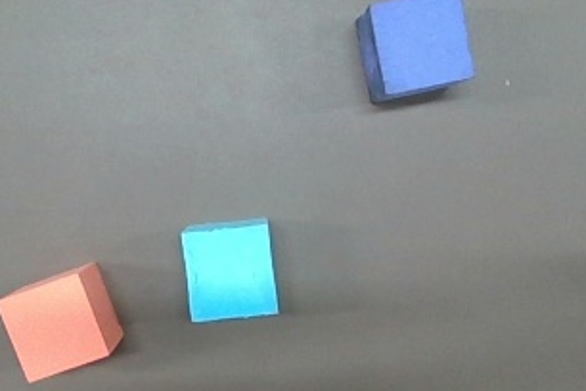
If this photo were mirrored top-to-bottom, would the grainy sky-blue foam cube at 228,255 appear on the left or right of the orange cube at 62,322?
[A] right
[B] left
A
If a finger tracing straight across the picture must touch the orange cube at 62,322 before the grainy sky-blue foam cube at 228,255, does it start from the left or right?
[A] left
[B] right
A
